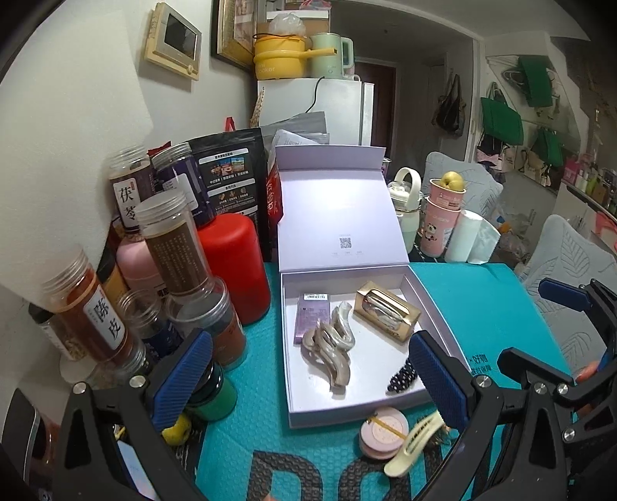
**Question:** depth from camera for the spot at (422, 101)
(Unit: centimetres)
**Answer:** 225.5cm

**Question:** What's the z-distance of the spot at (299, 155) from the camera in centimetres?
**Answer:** 44.5cm

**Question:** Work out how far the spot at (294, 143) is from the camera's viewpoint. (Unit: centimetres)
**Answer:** 56.3cm

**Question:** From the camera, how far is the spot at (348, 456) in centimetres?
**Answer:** 18.8cm

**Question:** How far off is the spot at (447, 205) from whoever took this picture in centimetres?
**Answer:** 44.2cm

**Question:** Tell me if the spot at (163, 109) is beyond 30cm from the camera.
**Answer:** yes

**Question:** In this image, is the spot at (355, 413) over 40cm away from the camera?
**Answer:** no

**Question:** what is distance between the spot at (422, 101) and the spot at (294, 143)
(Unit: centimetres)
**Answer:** 271.1cm

